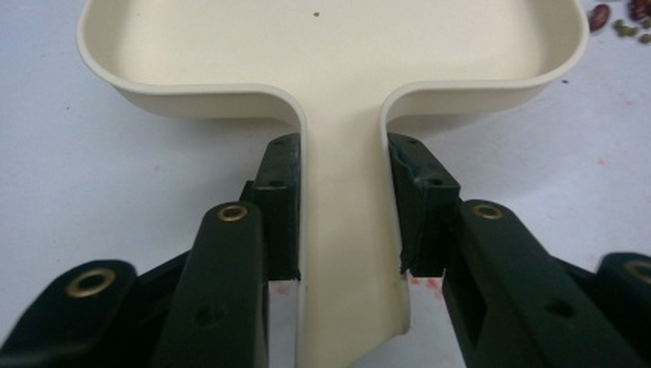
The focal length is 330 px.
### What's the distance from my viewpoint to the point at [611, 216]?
About 14.1 cm.

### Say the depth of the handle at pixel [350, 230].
About 9.9 cm.

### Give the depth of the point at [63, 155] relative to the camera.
About 16.0 cm.

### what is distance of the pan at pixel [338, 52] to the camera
About 12.2 cm.

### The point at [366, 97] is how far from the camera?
About 11.4 cm.

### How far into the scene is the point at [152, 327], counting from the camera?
About 6.1 cm.

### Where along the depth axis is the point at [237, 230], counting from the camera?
About 6.6 cm.

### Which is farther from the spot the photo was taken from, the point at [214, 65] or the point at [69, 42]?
The point at [69, 42].

